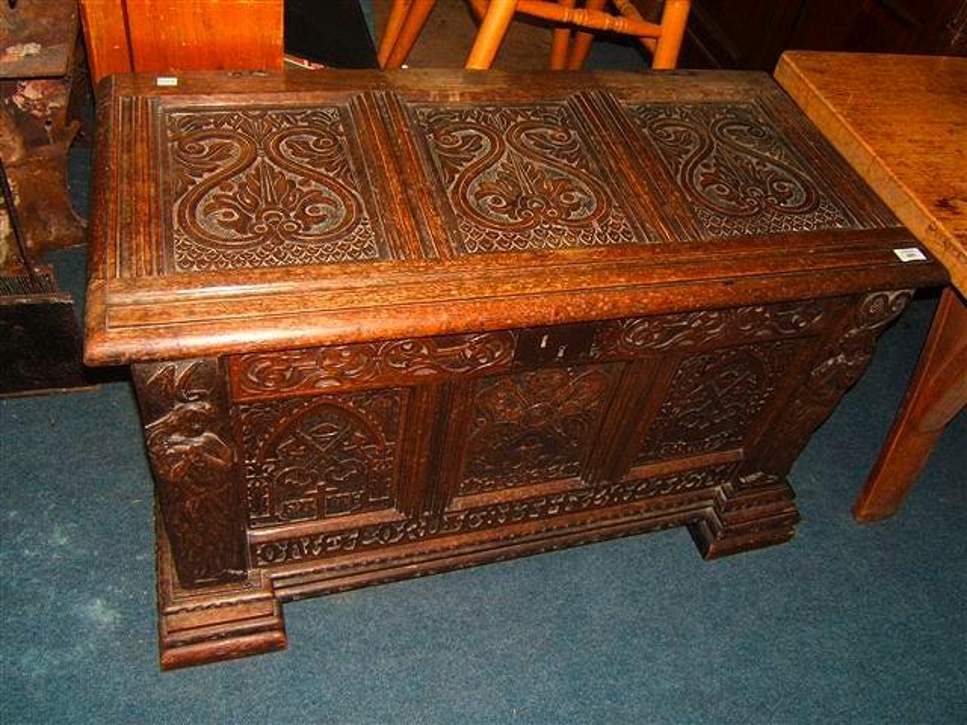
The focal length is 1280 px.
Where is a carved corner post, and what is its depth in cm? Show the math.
Position in the image: (201, 521)
Endpoints: (177, 361), (222, 657)
Apparent size = sqrt((222 - 177)^2 + (657 - 361)^2) = 299 px
True size: about 45.4 cm
Depth = focal length * true size / apparent size = 1280 * 45.4 / 299 = 194.4 cm
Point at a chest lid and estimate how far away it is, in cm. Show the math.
Position in the image: (455, 204)
Endpoints: (92, 216), (872, 198)
Apparent size = sqrt((872 - 92)^2 + (216 - 198)^2) = 780 px
True size: about 115.8 cm
Depth = focal length * true size / apparent size = 1280 * 115.8 / 780 = 190.0 cm
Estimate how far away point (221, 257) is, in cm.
175.0
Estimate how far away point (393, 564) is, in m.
2.168
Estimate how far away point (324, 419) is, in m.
1.904
